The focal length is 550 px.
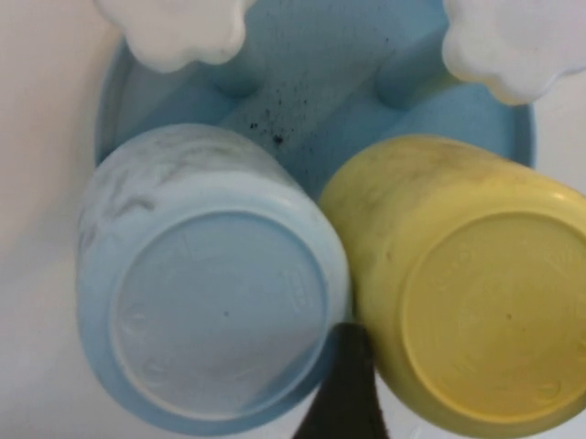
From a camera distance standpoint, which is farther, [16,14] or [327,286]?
[16,14]

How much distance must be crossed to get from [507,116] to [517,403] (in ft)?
0.627

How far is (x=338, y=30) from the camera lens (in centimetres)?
25.9

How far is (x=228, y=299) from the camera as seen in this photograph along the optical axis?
0.356 ft

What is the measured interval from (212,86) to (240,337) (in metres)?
0.176

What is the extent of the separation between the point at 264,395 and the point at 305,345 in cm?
1.3

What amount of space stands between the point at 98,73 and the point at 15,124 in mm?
49

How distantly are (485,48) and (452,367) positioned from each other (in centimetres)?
6.9

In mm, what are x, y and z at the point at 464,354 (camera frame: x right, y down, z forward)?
(34, 25, 108)

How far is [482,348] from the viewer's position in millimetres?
108

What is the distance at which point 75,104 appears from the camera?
272mm

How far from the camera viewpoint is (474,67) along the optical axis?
0.403 feet

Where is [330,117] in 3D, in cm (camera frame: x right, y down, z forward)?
(1.9, -5.2, 26.3)

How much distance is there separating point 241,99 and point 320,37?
1.84 inches

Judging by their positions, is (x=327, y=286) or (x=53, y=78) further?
(x=53, y=78)

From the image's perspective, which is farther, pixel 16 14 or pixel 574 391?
pixel 16 14

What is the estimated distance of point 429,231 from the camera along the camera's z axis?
0.106 m

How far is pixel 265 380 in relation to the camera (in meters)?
0.112

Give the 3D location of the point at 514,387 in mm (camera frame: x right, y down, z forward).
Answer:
(44, 31, 109)

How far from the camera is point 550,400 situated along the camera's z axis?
109 millimetres

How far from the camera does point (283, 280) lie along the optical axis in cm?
10.9
